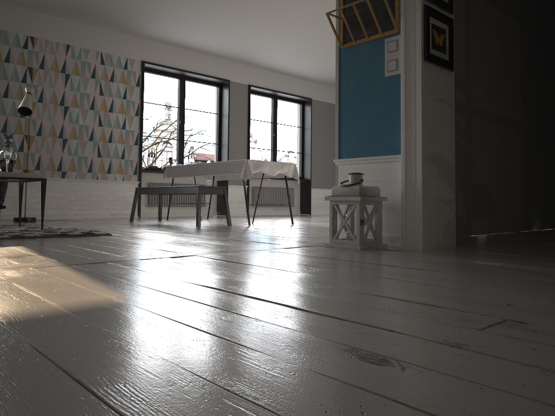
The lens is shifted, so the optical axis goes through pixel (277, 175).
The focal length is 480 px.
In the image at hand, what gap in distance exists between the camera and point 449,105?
3207 mm

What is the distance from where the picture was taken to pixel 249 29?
7.57 m

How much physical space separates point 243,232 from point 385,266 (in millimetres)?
2378

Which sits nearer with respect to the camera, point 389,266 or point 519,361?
point 519,361

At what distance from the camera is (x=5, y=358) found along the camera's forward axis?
856 mm

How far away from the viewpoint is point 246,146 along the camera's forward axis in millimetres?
9526

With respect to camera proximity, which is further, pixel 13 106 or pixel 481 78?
pixel 13 106

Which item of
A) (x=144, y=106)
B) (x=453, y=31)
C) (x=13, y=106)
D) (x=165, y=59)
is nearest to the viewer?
(x=453, y=31)

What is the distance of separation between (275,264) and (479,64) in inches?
132

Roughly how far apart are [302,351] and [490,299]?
0.78m

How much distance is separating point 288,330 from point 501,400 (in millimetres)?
474

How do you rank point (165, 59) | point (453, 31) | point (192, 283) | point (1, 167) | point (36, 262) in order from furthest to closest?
point (165, 59), point (1, 167), point (453, 31), point (36, 262), point (192, 283)

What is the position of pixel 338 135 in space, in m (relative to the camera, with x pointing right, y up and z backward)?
(0.44, 0.29, -3.48)

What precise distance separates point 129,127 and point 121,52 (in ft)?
4.01

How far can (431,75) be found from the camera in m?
3.06

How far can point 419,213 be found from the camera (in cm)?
294

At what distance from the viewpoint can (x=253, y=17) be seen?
7055 mm

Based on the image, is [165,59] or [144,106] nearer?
[165,59]

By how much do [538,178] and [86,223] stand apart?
5241 mm

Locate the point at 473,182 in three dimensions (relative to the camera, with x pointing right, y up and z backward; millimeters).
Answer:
(1790, -69, -4370)

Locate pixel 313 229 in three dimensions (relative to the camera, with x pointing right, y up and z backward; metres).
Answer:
(0.37, -0.57, -5.06)

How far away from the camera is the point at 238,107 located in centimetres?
942

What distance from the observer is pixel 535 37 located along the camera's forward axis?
218 inches
